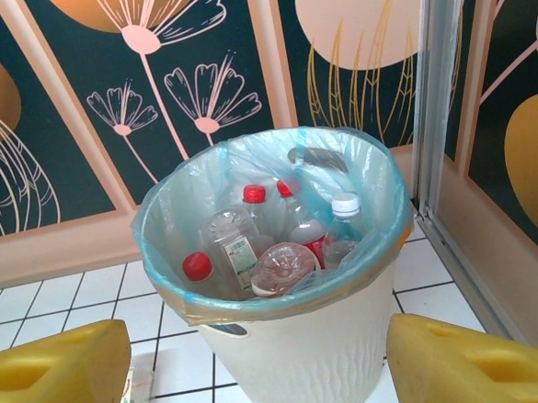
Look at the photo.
**Question:** What left-right shift would put the TCP in line with the bin seen at 308,359 (millimetres)?
**Answer:** Right: 53 mm

**Question:** How far back from the lens is the bin seen at 308,359 (millimetres)?
**Answer:** About 331 mm

